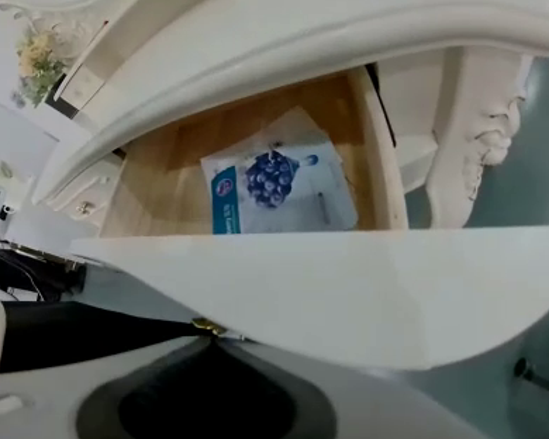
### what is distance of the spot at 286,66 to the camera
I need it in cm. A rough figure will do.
12 cm

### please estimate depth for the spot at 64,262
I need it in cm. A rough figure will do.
141 cm

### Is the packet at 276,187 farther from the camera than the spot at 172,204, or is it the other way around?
the spot at 172,204

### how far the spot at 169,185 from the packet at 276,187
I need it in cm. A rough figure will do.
18 cm

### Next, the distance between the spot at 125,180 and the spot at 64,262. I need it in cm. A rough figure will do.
221 cm

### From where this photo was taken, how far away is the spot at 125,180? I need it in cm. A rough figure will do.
25 cm

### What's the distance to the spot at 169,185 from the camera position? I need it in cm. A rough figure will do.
31 cm

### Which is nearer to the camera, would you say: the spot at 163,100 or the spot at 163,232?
the spot at 163,100

